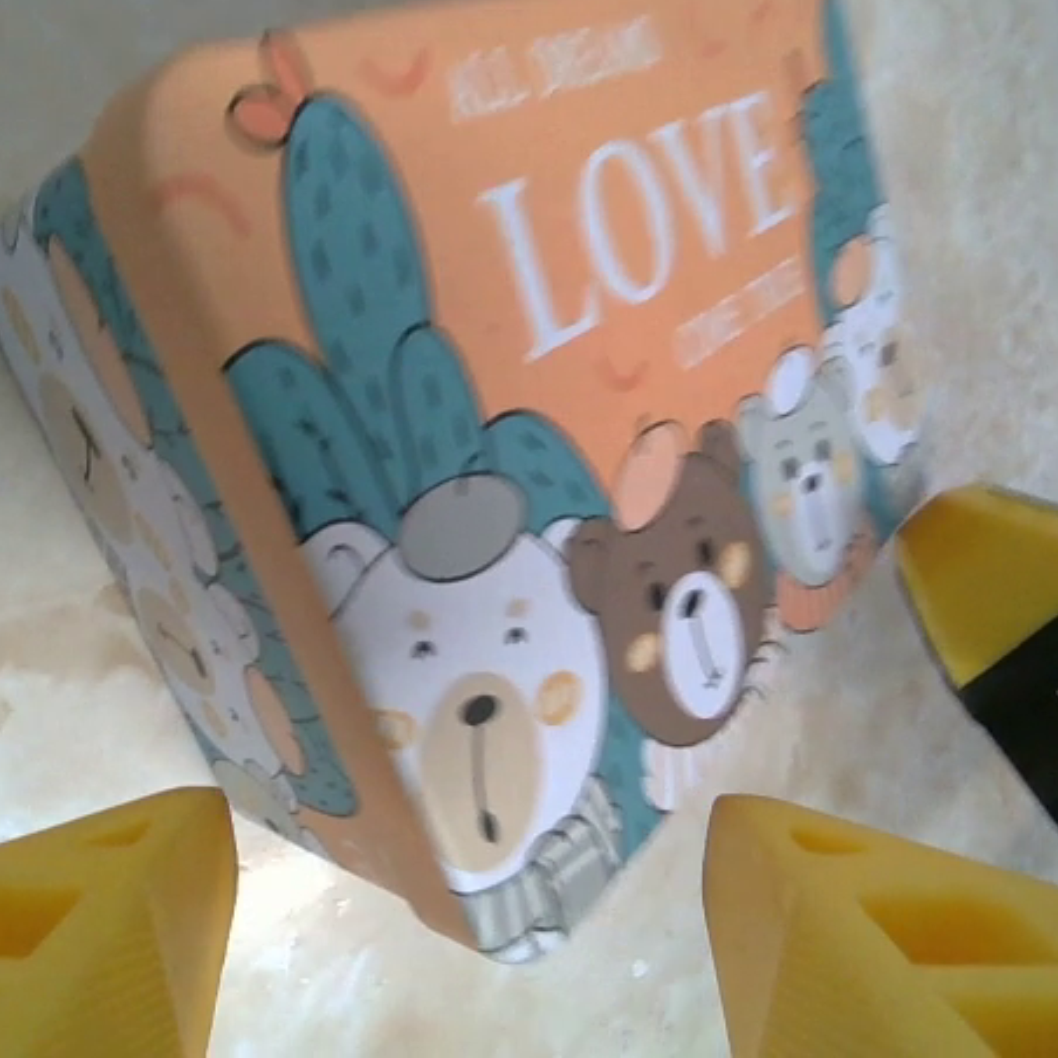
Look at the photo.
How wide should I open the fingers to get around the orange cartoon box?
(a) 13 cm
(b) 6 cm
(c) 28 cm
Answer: (a)
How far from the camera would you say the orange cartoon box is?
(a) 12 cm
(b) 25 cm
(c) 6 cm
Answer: (a)
